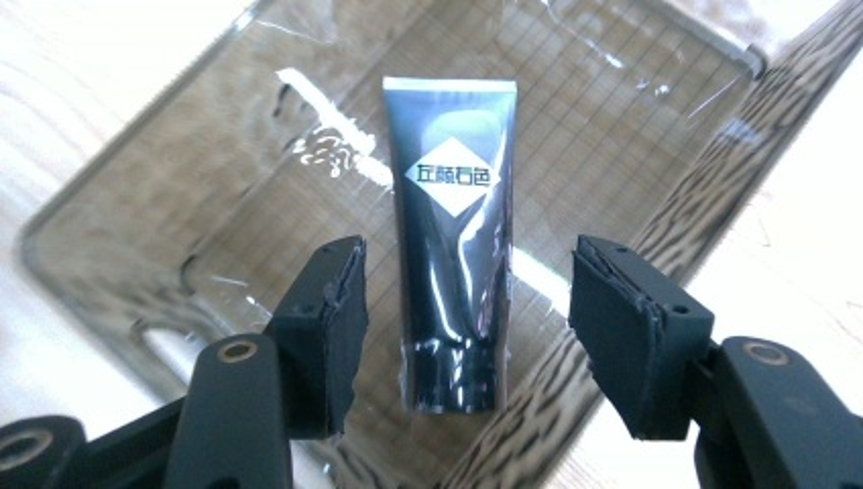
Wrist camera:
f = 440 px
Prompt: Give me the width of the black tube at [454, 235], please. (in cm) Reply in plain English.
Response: To fit around the black tube at [454, 235], the fingers should spread 4.5cm.

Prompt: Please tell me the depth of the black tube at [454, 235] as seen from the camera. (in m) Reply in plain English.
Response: In camera coordinates, the black tube at [454, 235] has a depth of 0.174m.

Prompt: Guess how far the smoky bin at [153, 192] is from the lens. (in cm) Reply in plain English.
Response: In camera coordinates, the smoky bin at [153, 192] has a depth of 15.6cm.

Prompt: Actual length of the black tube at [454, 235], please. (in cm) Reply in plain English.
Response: From one end to the other, the black tube at [454, 235] is roughly 13.9cm.

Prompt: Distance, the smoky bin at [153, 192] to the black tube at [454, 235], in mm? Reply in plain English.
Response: A straight line from the smoky bin at [153, 192] to the black tube at [454, 235] would be 110mm long.

